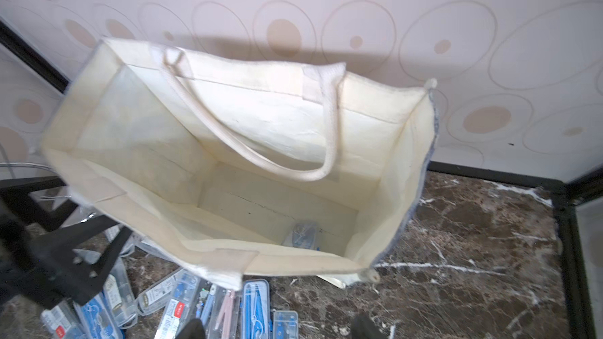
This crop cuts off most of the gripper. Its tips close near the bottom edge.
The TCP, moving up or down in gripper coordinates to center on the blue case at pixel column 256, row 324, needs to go 26 centimetres down.
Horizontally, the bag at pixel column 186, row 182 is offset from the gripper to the left.
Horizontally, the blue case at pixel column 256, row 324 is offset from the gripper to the left.
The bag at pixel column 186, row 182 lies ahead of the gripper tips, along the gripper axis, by 35 centimetres.
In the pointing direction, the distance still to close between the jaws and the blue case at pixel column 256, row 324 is 19 centimetres.
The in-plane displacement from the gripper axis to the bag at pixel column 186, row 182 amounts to 18 centimetres left and 8 centimetres down.
